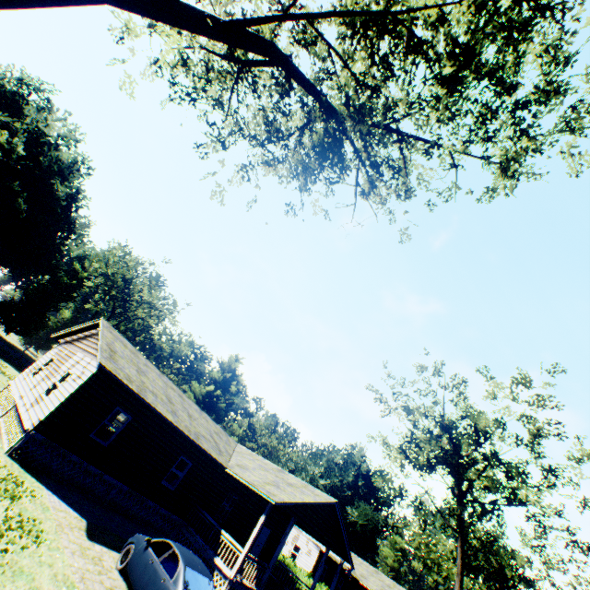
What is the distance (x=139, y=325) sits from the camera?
4944 centimetres

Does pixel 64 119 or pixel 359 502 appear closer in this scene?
pixel 359 502

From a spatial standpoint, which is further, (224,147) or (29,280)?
(29,280)

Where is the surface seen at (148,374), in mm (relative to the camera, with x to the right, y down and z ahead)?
(-8962, 4891, 18094)

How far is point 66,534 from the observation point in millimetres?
9578

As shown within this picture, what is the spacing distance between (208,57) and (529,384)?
29.5 meters

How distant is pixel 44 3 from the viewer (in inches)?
173

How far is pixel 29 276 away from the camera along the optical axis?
234 feet

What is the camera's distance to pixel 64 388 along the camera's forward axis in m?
14.2

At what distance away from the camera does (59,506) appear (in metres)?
11.0

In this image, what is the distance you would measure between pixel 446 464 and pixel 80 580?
24.9 metres

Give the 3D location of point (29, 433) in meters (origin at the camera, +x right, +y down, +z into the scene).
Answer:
(-11.11, 5.82, 12.37)

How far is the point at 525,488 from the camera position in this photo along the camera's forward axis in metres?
20.2

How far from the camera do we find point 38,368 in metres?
18.8

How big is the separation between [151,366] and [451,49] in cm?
2208

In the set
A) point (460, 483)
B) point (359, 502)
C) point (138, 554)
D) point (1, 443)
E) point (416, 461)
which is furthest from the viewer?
point (359, 502)

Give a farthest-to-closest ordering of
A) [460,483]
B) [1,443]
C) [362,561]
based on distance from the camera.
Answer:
[362,561], [460,483], [1,443]

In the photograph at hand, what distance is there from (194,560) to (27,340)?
3769 inches

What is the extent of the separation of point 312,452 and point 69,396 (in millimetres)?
63323

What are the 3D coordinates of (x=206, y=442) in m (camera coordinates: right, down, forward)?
(-5.38, 8.95, 17.84)

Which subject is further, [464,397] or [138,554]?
[464,397]

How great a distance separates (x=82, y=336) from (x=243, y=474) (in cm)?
1381

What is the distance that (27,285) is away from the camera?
7038 cm
